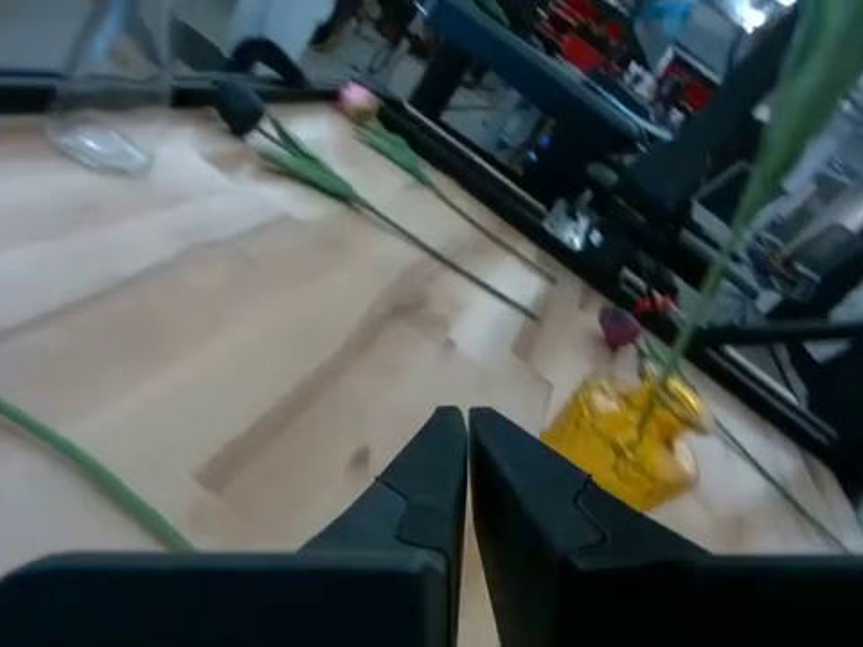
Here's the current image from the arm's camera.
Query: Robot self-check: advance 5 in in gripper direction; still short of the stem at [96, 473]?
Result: Nope
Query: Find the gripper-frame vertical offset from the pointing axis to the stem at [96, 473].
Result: Down: 2.3 in
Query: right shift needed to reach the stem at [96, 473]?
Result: Nope
